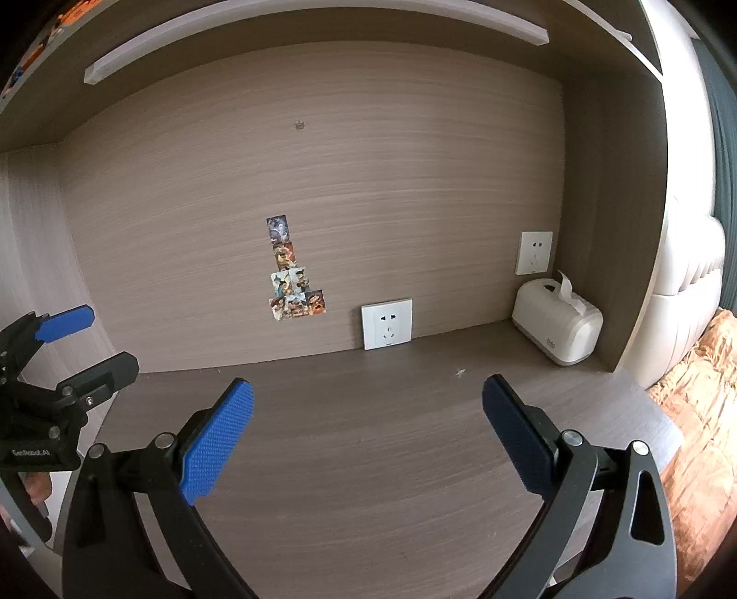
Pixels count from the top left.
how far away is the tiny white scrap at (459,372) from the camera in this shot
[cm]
41.5 centimetres.
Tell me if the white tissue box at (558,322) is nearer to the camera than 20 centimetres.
No.
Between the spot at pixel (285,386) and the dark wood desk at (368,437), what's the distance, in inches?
6.4 inches.
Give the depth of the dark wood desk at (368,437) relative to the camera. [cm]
32.5 centimetres.
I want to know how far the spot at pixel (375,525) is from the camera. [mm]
221 millimetres.
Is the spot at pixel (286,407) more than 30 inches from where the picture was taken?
No.
